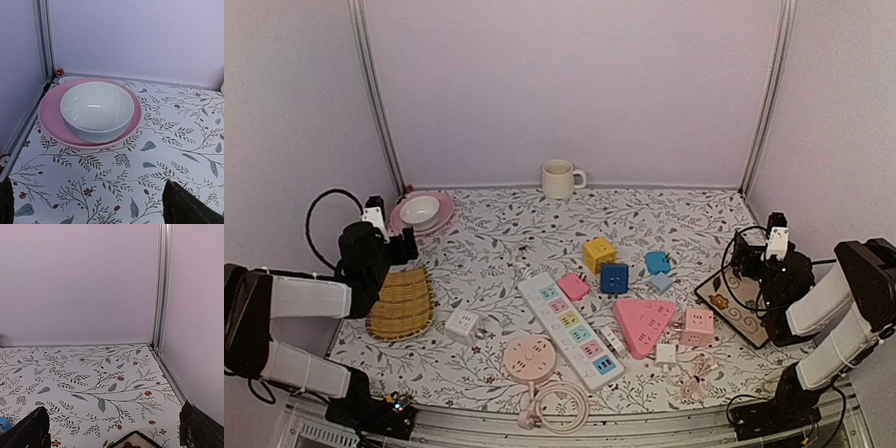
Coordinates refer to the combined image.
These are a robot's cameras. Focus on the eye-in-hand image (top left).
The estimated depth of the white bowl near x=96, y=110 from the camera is 12.9 inches.
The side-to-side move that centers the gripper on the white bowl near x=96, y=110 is 0.6 inches to the right.
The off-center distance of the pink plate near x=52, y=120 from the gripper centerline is 2.6 inches to the left.
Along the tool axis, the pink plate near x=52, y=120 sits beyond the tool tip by 8.6 inches.
